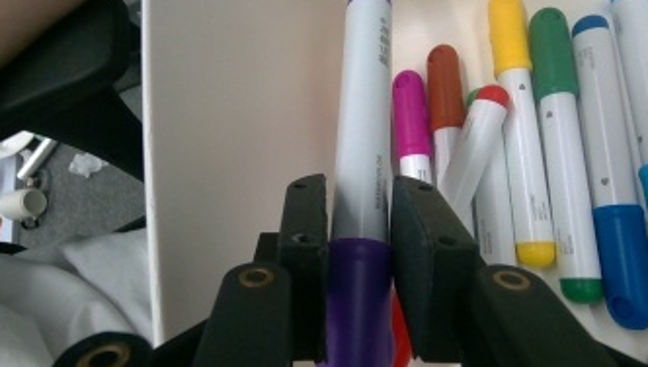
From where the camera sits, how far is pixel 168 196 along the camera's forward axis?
9.4 centimetres

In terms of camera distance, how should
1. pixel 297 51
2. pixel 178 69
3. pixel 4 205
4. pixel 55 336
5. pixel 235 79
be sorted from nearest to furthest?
pixel 178 69 < pixel 235 79 < pixel 297 51 < pixel 55 336 < pixel 4 205

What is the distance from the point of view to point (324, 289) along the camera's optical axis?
0.252 ft

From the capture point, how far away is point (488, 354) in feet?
0.214

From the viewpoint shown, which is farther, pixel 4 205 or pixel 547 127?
pixel 4 205

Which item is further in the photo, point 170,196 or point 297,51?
point 297,51

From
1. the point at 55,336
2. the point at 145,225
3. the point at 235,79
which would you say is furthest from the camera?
the point at 145,225

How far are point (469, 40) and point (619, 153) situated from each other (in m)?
0.088

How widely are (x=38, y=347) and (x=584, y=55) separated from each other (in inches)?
14.40

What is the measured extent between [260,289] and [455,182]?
0.144 m

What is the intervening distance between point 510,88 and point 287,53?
10.4cm

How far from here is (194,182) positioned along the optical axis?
0.340 feet

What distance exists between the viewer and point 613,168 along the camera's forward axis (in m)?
0.172

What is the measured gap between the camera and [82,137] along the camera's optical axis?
0.397 meters

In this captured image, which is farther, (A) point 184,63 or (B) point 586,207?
(B) point 586,207

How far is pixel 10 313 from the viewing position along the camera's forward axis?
0.961 ft

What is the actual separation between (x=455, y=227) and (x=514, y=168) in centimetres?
13.2

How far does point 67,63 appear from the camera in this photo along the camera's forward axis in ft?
0.963

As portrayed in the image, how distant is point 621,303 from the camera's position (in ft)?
0.533

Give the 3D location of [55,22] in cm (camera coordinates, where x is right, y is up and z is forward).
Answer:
(-19.5, 11.7, 30.0)

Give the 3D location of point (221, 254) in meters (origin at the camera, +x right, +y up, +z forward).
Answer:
(-0.025, -0.017, 0.102)

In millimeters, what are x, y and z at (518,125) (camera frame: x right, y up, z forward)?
(89, 27, 196)

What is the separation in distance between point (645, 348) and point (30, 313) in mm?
381
